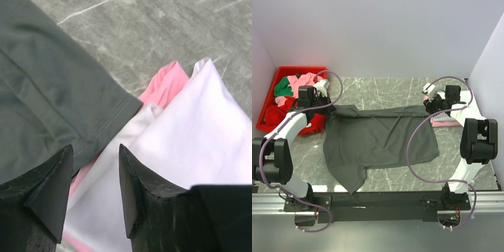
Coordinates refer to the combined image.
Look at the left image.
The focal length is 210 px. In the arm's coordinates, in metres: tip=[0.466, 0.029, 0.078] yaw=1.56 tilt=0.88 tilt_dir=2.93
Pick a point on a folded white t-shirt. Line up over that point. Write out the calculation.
Folded white t-shirt: at (192, 141)
Going straight down, the gripper lands at: (85, 144)
Gap right in the image ≈ 0.099 m
Gap up in the image ≈ 0.002 m
Image right, in the arm's axes = (cos(yaw), sin(yaw)) = (cos(1.56), sin(1.56)) = (0.011, 1.000)
Image up, in the arm's axes = (-sin(yaw), cos(yaw)) = (-1.000, 0.011)
Move = gap right · image right + gap up · image up = 0.099 · (0.011, 1.000) + 0.002 · (-1.000, 0.011) = (-0.001, 0.099) m
Goal = tip + move = (0.466, 0.029) + (-0.001, 0.099) = (0.465, 0.128) m
Length of the move = √((-0.001)² + 0.099²) = 0.099 m
Already lined up (within 0.02 m)? 0.099 ≥ 0.02, so no
